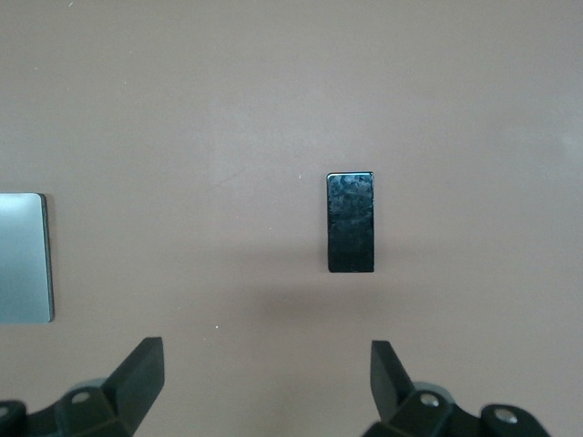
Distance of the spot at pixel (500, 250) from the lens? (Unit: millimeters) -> approximately 559 mm
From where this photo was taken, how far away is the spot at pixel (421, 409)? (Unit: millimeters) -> approximately 100 mm
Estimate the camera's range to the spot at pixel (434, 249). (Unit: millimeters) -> approximately 560 mm
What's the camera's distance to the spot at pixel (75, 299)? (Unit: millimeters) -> approximately 572 mm
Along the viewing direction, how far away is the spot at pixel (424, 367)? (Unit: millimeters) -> approximately 577 mm
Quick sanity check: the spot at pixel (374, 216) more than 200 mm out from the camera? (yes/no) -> yes
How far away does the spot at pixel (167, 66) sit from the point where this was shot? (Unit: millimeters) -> approximately 540 mm
